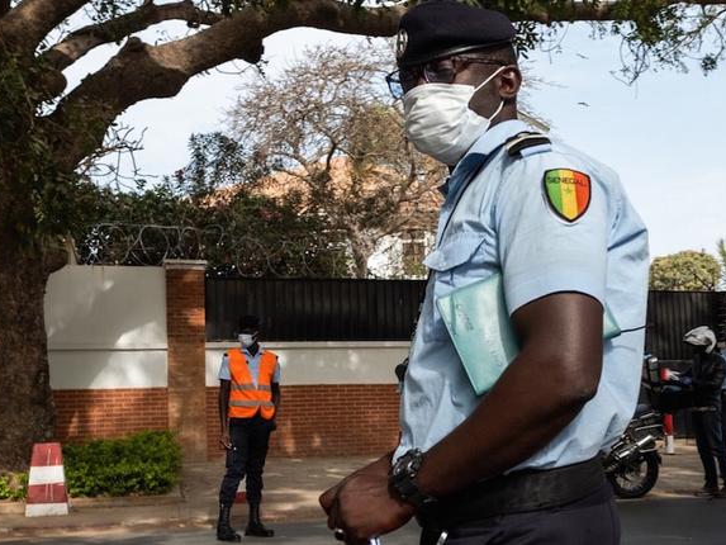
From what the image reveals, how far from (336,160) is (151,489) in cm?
1464

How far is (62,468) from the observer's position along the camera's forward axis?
1093 cm

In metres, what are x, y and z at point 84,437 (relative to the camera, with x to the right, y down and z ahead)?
(-3.69, 2.19, 14.69)

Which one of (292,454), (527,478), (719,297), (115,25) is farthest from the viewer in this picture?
(719,297)

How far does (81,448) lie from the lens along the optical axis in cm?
1262

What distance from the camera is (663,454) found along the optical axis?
1627 centimetres

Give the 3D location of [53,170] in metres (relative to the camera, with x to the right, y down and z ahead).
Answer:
(-2.85, -0.94, 10.22)

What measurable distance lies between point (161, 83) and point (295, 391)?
536 centimetres

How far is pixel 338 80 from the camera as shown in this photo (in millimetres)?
23215

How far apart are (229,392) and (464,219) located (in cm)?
795

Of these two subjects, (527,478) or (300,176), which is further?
(300,176)

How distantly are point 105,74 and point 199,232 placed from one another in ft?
15.9

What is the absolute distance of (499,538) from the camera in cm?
186

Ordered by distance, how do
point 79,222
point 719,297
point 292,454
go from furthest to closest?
point 719,297 > point 292,454 > point 79,222

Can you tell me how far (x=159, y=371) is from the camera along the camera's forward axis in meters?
15.1

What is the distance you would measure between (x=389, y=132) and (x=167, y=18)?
10430 mm

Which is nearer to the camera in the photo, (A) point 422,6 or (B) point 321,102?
(A) point 422,6

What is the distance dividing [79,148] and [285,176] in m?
13.8

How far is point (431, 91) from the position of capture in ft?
6.97

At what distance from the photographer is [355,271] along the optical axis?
22.5m

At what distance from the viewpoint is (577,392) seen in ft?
5.64

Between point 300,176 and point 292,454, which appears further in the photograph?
point 300,176

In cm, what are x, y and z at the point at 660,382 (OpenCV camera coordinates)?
(327, 120, 1209)
